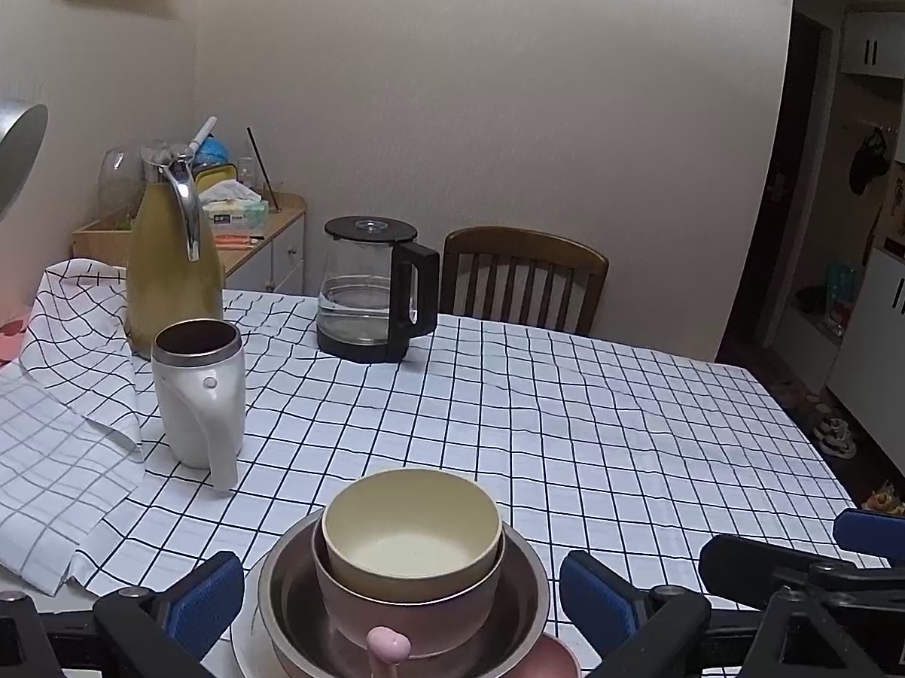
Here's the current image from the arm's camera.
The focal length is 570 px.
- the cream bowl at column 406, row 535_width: 10.9 cm
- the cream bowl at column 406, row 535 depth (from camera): 37.3 cm
